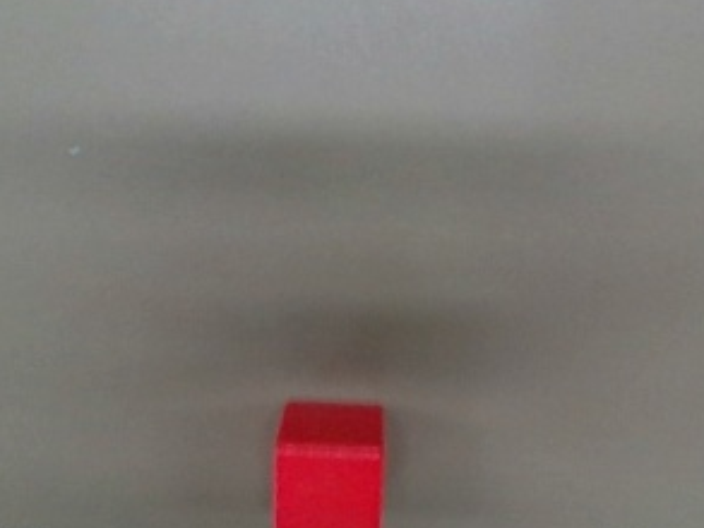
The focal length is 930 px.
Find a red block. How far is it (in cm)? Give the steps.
Position in the image: (327, 462)
Endpoints: (275, 472), (383, 472)
Size in pixels = 383 - 275 = 108 px
Actual size: about 4.8 cm
Depth = focal length * actual size / size in pixels = 930 * 4.8 / 108 = 41.3 cm
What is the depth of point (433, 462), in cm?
46.4
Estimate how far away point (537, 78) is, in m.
0.42
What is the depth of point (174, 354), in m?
0.45
